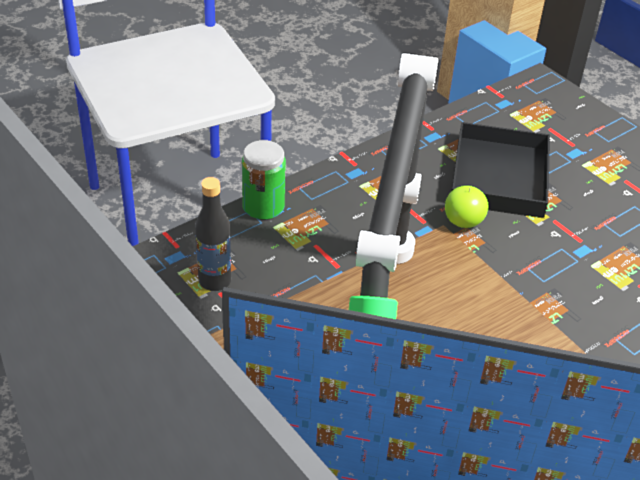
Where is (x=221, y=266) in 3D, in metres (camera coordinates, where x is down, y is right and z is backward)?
(0.047, -0.175, -1.795)

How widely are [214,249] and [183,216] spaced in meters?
1.161

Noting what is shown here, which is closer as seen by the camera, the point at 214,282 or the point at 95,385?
the point at 95,385

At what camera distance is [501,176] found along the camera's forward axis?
209.9cm

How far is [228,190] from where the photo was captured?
9.810 feet

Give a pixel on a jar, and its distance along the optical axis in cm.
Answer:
[263, 179], 190.0 cm

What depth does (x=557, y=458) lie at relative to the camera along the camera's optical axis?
4.222 ft

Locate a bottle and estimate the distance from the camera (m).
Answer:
[213, 239], 1.744 m

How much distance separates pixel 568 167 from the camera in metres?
2.134

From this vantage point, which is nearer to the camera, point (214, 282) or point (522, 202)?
point (214, 282)

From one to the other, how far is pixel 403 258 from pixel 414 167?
203 mm

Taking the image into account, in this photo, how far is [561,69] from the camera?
3.322 m

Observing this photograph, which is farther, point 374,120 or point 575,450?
point 374,120

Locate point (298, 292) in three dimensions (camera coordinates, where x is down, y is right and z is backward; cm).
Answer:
(9.5, -3.9, -183.9)

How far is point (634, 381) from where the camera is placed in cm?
116.2

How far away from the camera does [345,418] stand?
1324mm

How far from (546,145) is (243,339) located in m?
1.107

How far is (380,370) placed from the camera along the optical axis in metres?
1.244

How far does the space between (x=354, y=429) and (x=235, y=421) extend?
40.1cm
